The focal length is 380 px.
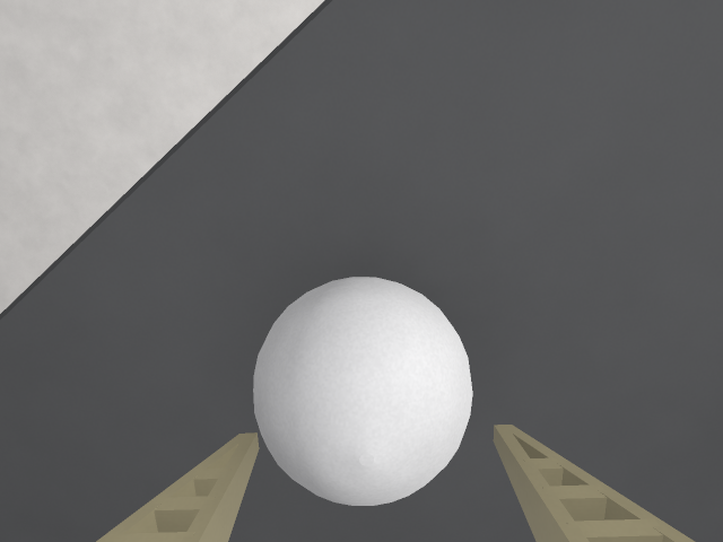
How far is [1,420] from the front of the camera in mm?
134

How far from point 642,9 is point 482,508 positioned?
0.17 m

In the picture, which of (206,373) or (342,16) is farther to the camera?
(206,373)

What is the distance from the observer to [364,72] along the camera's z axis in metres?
0.11

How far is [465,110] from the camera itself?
0.367 ft

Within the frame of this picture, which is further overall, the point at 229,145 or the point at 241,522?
the point at 241,522

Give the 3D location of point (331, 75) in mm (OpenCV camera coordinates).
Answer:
(-9, -56, 109)

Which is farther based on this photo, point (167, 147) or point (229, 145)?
point (167, 147)

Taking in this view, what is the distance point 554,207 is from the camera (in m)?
0.12

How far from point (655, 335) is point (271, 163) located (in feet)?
0.47

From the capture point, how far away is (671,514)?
0.15m

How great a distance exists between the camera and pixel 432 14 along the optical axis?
10.5 cm

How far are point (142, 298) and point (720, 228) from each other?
0.621 feet

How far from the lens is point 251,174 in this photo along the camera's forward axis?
0.378ft

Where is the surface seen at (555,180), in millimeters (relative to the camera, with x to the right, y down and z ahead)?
(60, -28, 118)

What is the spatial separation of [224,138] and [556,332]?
0.410ft

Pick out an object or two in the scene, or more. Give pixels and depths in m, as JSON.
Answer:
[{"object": "ball", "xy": [363, 391], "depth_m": 0.075}]

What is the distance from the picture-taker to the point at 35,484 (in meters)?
0.14
